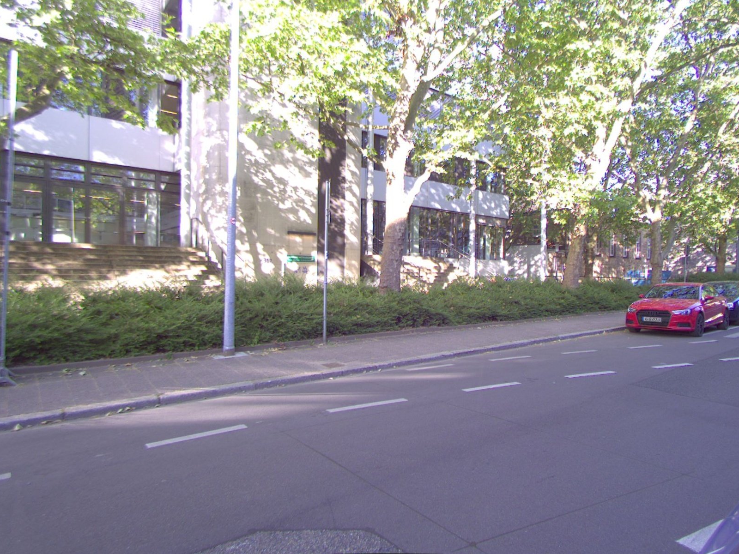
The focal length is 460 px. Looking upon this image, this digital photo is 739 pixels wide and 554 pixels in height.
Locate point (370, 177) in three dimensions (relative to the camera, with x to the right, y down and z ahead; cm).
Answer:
(4, -452, 2145)

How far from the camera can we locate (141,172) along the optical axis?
21186 mm

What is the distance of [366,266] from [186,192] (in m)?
8.17

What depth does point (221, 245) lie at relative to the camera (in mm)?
16726

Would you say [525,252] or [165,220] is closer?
[165,220]

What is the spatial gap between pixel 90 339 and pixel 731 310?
54.2 feet

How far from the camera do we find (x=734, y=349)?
9.30 metres

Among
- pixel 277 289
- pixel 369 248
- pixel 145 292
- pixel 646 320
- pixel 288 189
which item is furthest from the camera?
pixel 369 248

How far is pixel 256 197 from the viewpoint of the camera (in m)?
17.0

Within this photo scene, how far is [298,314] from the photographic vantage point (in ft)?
31.2

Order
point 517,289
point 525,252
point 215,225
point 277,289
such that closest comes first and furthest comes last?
point 277,289 → point 517,289 → point 215,225 → point 525,252

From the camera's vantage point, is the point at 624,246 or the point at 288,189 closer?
the point at 288,189

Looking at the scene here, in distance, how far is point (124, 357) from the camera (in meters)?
7.29

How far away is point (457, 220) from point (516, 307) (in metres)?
23.9

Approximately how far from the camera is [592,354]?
8.79m

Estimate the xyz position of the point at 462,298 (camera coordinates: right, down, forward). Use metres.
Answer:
(2.61, 0.59, 12.81)

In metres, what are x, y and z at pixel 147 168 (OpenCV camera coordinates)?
(-9.25, -4.37, 19.44)

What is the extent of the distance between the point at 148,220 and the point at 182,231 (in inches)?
193

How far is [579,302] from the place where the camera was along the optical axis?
1580 centimetres

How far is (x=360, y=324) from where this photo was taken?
10.2m

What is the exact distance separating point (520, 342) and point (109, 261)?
11989 millimetres

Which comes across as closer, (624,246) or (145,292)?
(145,292)

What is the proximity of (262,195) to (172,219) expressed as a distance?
7.09 meters
